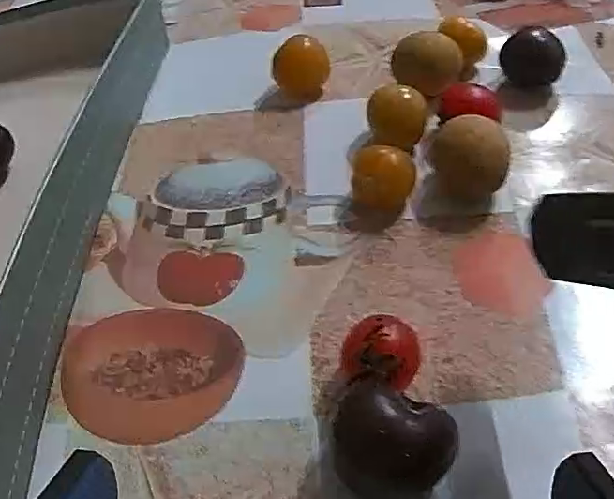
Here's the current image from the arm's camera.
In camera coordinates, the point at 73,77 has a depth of 24.7cm.
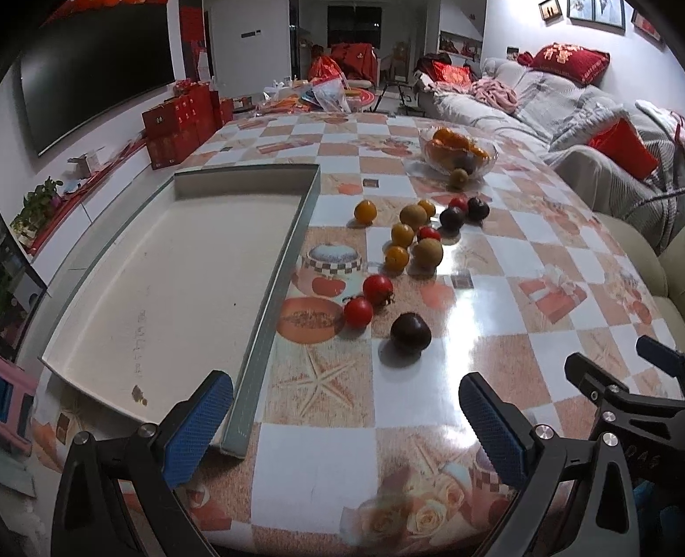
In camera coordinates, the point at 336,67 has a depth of 151.1cm.
